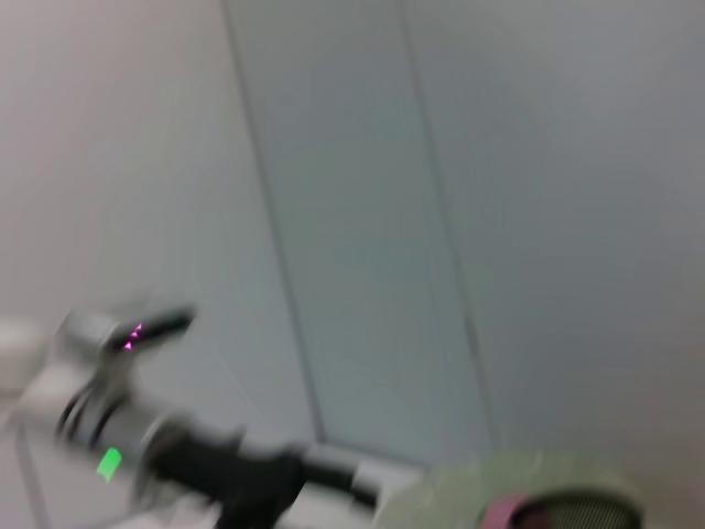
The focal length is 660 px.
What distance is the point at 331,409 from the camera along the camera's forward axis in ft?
3.206

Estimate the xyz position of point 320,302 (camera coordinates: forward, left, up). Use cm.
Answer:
(94.5, 5.7, -5.2)

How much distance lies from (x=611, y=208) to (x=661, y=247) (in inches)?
2.02

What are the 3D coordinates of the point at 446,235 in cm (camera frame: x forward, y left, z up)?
(71.6, -9.3, 3.3)

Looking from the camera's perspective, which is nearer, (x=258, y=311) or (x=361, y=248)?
(x=361, y=248)

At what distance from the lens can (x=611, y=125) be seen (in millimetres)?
539

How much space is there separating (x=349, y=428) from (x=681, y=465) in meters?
0.489

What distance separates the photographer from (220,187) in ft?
3.310

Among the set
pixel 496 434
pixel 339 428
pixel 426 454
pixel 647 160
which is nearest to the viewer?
pixel 647 160

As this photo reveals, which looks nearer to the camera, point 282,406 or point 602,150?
point 602,150

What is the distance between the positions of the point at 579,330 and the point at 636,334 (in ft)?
0.177

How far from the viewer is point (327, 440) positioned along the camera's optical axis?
1005 millimetres

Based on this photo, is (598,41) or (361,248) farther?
(361,248)

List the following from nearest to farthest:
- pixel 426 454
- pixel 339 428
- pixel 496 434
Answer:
pixel 496 434 → pixel 426 454 → pixel 339 428

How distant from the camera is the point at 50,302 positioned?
86.8cm

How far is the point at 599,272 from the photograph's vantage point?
57.6 cm

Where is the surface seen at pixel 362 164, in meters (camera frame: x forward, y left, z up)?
(0.808, -0.004, 0.123)

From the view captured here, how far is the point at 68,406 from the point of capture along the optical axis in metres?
0.508

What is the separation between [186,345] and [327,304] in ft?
0.704

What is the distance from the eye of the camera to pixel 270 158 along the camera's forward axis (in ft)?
3.218

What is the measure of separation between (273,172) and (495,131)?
0.429 metres

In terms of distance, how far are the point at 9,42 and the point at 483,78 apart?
0.620 metres

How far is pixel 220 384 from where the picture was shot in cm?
98.3
